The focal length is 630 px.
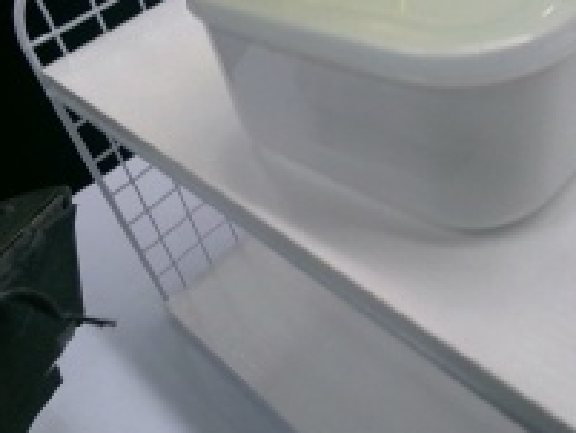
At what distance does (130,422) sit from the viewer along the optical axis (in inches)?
15.56

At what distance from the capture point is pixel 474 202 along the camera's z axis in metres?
0.162

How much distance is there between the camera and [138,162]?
0.588 metres

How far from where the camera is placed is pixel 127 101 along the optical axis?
271 millimetres

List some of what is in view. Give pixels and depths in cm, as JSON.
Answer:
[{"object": "tub", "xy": [439, 50], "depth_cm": 13.0}]

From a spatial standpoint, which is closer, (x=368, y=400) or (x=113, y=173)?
(x=368, y=400)

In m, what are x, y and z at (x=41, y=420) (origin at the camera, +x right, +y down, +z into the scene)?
(-0.158, 0.130, 0.411)

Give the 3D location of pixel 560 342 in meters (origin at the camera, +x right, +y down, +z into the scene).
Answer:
(0.064, 0.029, 0.146)

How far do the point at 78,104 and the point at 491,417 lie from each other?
0.261 metres

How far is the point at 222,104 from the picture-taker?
25.2 centimetres

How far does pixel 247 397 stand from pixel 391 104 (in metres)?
0.281

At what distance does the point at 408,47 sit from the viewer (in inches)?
5.28

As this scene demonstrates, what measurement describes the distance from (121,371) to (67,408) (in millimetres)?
40

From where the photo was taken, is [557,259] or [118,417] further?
[118,417]

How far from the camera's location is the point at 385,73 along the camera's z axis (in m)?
0.139

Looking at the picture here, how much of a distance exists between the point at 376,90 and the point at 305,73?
0.025m

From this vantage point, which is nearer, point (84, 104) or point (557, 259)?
point (557, 259)

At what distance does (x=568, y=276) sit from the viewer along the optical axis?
0.158 meters
